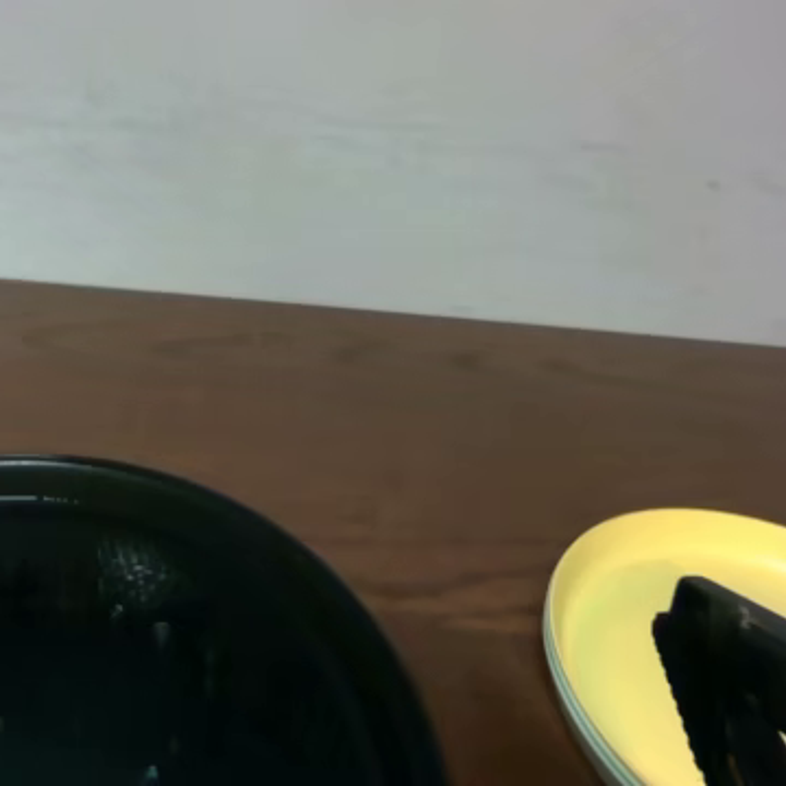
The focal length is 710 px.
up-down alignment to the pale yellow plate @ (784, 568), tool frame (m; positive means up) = -0.15
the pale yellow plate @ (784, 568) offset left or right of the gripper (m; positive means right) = 0.24
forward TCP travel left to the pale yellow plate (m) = 0.20
